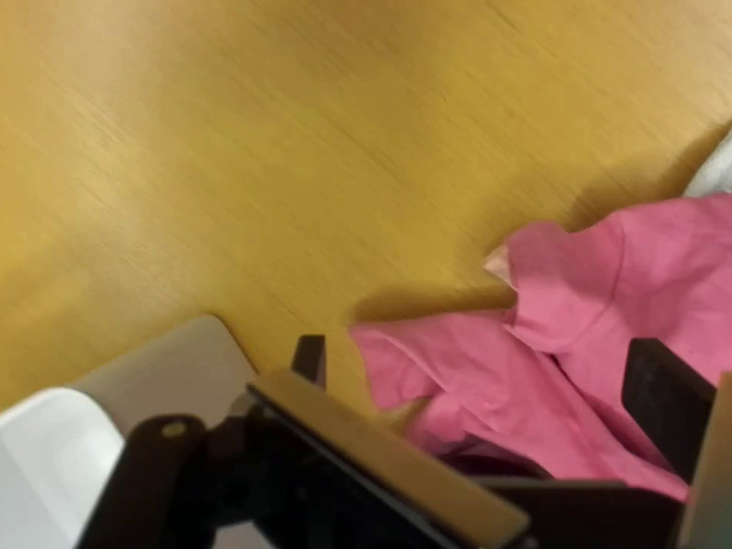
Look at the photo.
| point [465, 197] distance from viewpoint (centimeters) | 37.8 |
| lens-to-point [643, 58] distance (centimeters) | 33.3 |
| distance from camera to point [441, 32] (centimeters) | 35.3 |
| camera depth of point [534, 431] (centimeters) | 35.8 |
